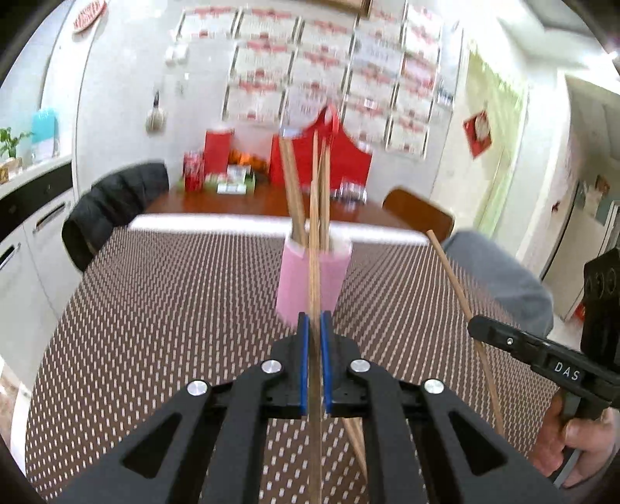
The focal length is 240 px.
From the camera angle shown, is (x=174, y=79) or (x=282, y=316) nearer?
(x=282, y=316)

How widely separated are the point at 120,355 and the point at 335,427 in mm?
246

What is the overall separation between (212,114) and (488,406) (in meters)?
1.276

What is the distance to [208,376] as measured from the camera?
211 mm

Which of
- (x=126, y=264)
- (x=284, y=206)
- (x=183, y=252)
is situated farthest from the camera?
(x=284, y=206)

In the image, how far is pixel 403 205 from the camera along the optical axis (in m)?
1.023

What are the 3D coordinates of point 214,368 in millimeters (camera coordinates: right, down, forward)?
(-103, 117, 221)

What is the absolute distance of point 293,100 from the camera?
2.995 feet

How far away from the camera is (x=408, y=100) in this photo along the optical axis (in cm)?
101.0

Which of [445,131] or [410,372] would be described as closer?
[410,372]

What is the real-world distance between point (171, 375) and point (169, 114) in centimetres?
111.2

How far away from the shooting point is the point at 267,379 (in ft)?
0.232

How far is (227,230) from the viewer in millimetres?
495

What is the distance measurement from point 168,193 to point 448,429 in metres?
0.831

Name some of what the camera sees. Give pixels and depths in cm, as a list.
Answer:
- wooden chopstick (315, 271): 14.7 cm
- pink cup (298, 287): 28.5 cm
- brown dotted tablecloth (174, 310): 27.3 cm
- side table (252, 201): 68.4 cm
- grey-covered seat (500, 279): 51.2 cm
- wooden chair (419, 213): 92.9 cm

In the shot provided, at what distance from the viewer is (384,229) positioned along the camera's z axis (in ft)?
2.275

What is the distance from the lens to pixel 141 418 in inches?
5.63

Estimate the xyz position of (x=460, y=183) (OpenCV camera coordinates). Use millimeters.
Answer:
(1135, -578, 1499)
